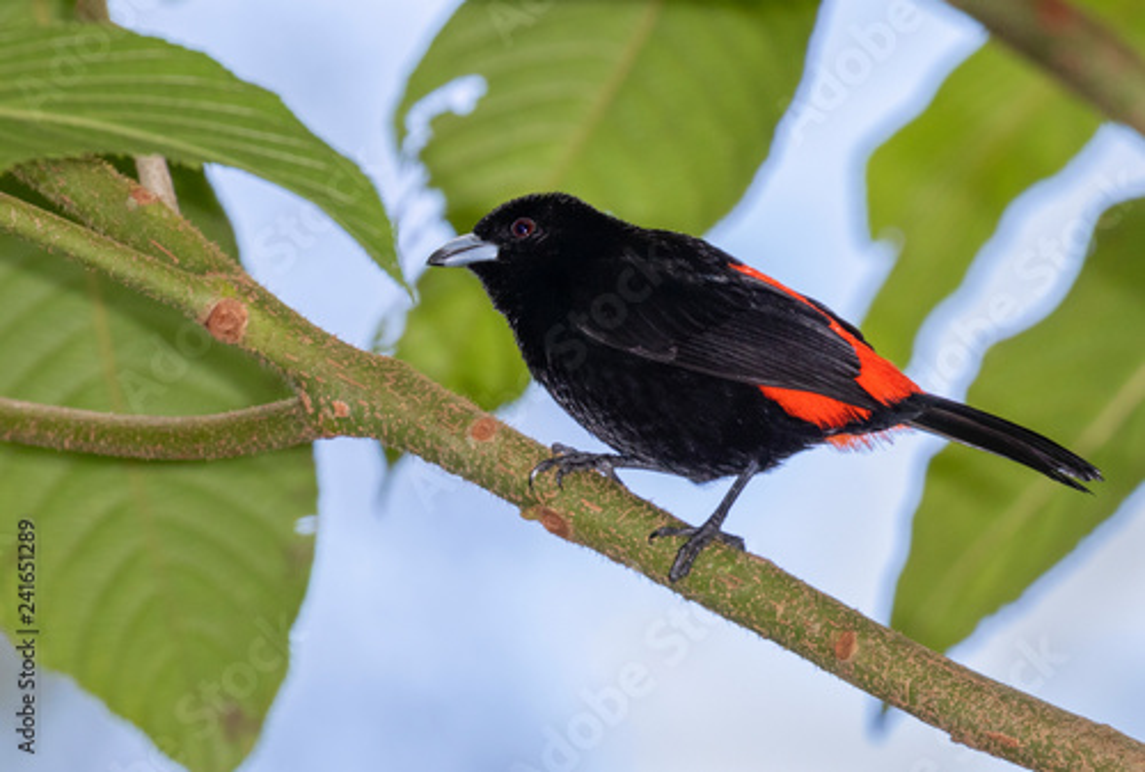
To grasp the bird located at (699,358), the gripper must open about 7 centimeters.
In the real world, the longest dimension of the bird located at (699,358) is about 17 centimeters.
The bird located at (699,358) is at a depth of 48 centimeters.
